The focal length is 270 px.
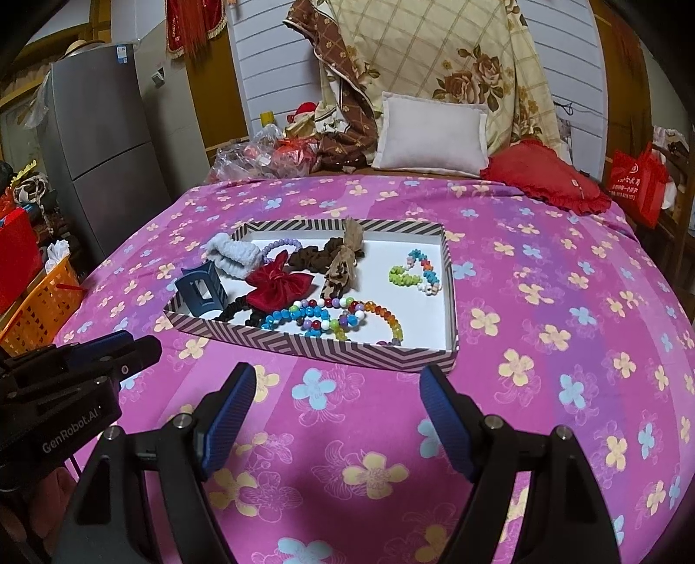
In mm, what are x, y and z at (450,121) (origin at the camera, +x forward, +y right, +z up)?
(735, 413, 630)

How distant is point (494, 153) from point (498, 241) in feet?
2.146

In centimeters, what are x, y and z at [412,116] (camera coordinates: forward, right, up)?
(78.1, 28.5, 66.1)

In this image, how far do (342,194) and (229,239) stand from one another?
324mm

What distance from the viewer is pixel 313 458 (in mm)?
177

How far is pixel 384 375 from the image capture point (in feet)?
0.747

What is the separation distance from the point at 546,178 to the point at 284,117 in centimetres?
111.9

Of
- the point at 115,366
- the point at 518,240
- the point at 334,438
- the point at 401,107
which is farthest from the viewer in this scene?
the point at 401,107

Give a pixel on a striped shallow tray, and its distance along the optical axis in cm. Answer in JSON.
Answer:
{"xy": [304, 343], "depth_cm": 23.2}

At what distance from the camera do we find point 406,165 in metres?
0.799

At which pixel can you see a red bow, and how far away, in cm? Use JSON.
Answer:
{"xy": [280, 286], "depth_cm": 31.0}

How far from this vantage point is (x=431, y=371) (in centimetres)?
10.6

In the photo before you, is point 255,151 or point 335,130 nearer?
point 335,130

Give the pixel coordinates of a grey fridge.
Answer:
[100,143]

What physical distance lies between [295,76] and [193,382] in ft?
4.172

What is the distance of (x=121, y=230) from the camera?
100.3 centimetres

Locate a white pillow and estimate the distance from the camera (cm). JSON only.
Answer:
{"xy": [432, 130], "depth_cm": 74.7}

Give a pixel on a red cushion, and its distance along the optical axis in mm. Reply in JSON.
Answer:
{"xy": [547, 182], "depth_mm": 479}

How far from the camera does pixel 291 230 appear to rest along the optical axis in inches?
16.72

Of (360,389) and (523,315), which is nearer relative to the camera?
(360,389)

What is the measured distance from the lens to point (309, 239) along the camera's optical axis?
1.392ft

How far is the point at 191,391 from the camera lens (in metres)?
0.235
